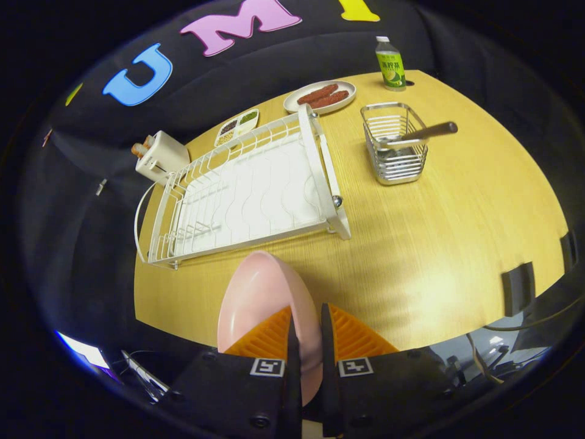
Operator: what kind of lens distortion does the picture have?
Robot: strong fisheye, with dark edges
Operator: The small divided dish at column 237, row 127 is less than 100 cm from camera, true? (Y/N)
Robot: Y
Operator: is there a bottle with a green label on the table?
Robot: yes, there is
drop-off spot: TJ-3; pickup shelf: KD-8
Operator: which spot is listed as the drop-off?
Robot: the drop-off spot is TJ-3.
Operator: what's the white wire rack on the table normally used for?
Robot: it's used to hold washed dishes while they dry.
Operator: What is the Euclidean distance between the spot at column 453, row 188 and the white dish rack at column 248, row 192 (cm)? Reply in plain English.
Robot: 35.8 cm or so.
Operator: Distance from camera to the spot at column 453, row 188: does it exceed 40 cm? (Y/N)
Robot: N
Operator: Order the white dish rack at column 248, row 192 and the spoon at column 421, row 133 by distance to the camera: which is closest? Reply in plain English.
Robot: The spoon is nearer the lens.
